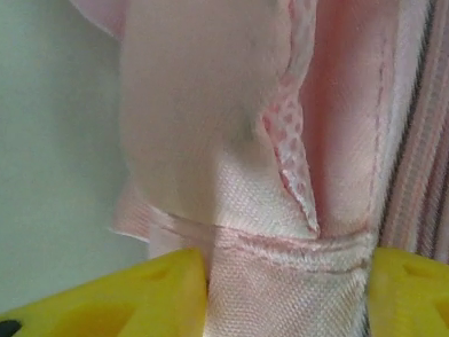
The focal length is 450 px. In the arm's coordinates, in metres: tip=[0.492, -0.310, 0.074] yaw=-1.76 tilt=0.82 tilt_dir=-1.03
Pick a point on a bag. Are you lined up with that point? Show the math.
Bag: at (290, 312)
Where the gripper would land if it went straight down: (286, 272)
Error right in the image ≈ -0.003 m
Error up in the image ≈ -0.006 m
Image right, in the arm's axes = (cos(yaw), sin(yaw)) = (cos(-1.76), sin(-1.76)) = (-0.188, -0.982)
Image up, in the arm's axes = (-sin(yaw), cos(yaw)) = (0.982, -0.188)
Move = error right × image right + error up × image up = -0.003 × (-0.188, -0.982) + (-0.006) × (0.982, -0.188) = (-0.005, 0.004) m
New position = tip + move = (0.492, -0.310) + (-0.005, 0.004) = (0.487, -0.306) m
Distance to move = √((-0.005)² + 0.004²) = 0.006 m
Lined up (within 0.02 m)? 0.006 < 0.02, so yes
